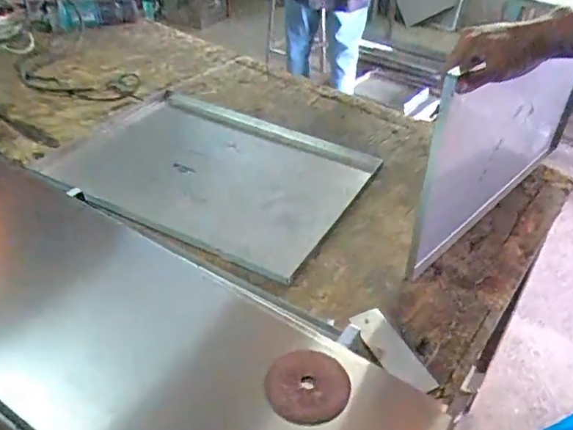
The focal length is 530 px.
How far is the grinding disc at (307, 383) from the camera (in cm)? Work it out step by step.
Edge pixels: (264, 387), (351, 387)
Physical size ≈ 9.2 cm
Apparent size = 351 − 264 = 87 px
Distance = focal length × physical size / apparent size = 530 × 9.2 / 87 = 56.0 cm
